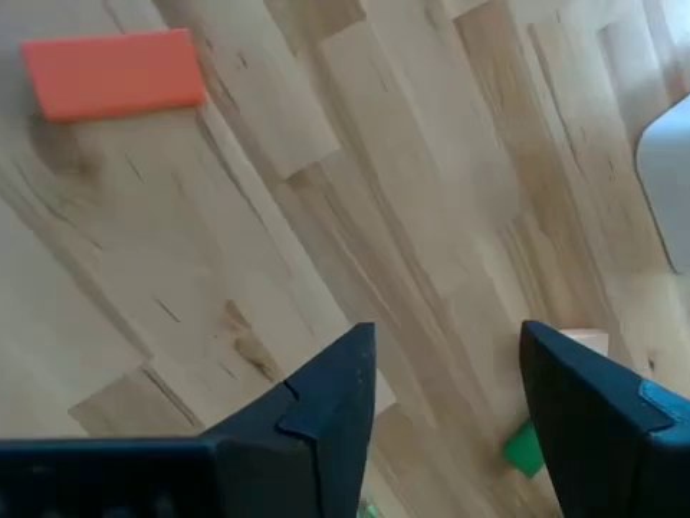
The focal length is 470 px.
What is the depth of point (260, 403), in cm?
6.8
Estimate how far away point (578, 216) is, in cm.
31.2
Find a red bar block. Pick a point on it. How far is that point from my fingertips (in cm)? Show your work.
Where the fingertips would meet: at (453, 340), depth ≈ 10.9 cm
Red bar block: at (115, 72), depth ≈ 19.0 cm
Forward = object depth − fingertip depth = 19.0 − 10.9 = 8.1 cm
Right of the fingertips ≈ -13.1 cm
Down from the fingertips ≈ -9.6 cm
Straight-line distance = √(forward² + right² + down²) = √(8.1² + (-13.1)² + (-9.6)²) = 18.1 cm
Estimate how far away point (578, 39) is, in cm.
28.9
